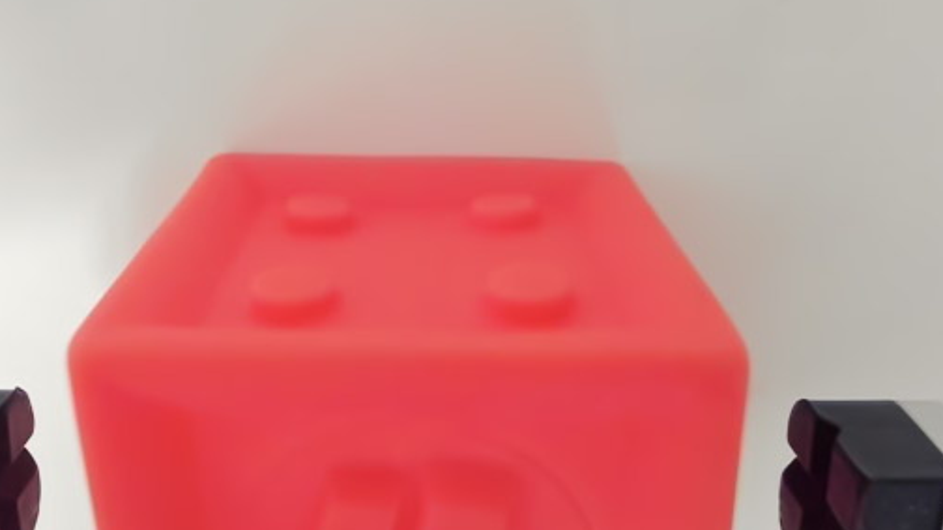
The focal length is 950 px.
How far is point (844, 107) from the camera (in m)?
0.12
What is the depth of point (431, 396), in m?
0.08
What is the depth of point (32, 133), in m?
0.12
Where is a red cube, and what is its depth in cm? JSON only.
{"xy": [384, 386], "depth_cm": 7.8}
